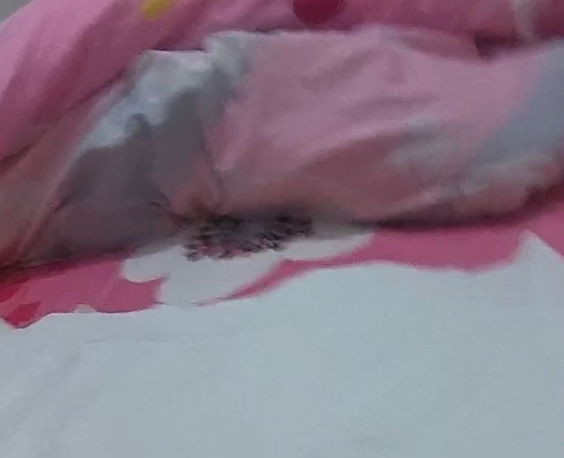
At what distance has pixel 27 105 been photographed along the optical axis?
488mm

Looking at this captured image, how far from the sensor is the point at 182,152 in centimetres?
46.7

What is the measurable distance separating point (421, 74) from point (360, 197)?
0.11 metres

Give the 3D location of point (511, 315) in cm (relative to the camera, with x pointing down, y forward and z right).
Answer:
(3.6, 23.6, 10.4)

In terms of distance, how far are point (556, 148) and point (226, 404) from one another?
0.33 metres

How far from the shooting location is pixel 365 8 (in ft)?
1.55

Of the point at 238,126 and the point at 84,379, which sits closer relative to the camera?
the point at 84,379

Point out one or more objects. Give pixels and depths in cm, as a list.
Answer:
- crumpled pink duvet (354, 90): 41.5 cm

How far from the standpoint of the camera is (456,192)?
38.5cm

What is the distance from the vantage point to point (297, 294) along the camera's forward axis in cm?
30.4

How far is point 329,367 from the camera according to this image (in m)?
0.23

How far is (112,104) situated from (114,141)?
4.0cm

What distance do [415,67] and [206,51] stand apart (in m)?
0.17

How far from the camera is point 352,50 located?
0.43m

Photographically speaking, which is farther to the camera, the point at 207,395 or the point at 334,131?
the point at 334,131

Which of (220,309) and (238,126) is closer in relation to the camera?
(220,309)

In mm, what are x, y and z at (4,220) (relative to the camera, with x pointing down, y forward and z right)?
(-22, 530, -288)

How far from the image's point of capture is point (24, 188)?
0.52m
